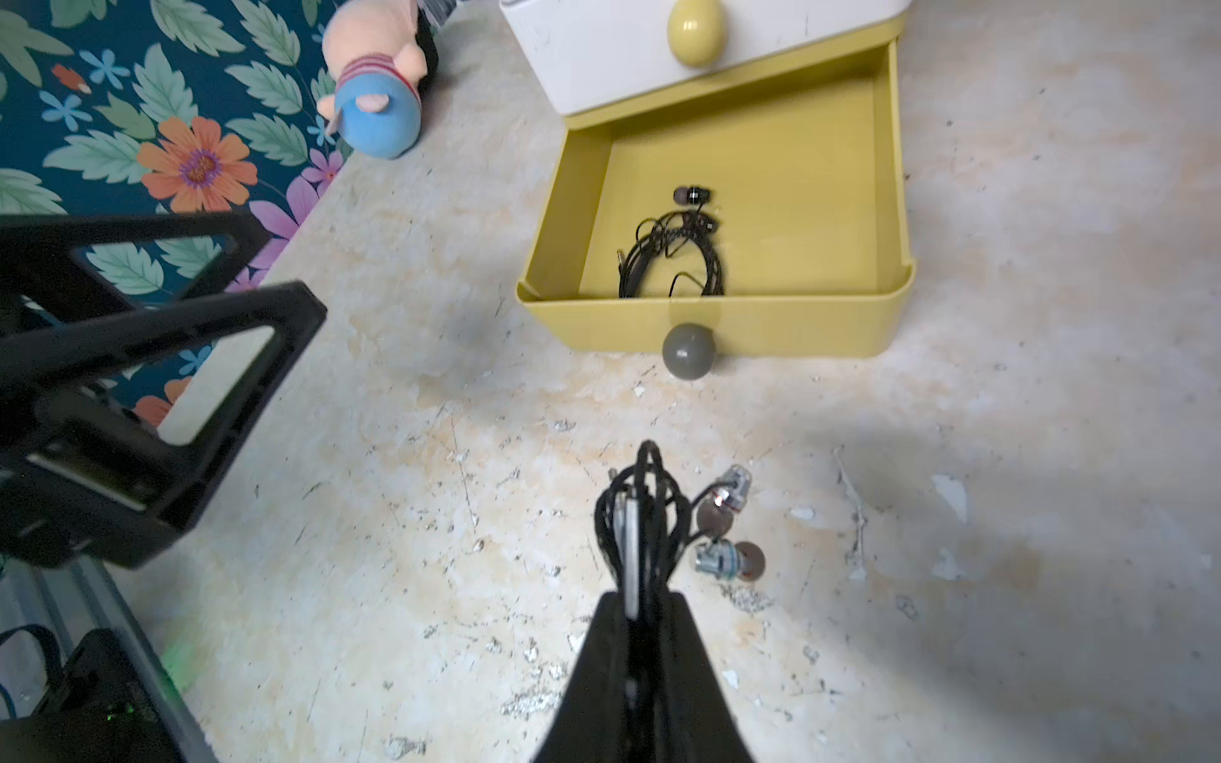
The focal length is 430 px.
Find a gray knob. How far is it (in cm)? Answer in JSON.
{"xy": [689, 348], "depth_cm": 21.5}
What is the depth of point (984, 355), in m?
0.205
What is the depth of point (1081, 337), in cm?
19.4
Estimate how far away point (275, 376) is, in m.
0.145
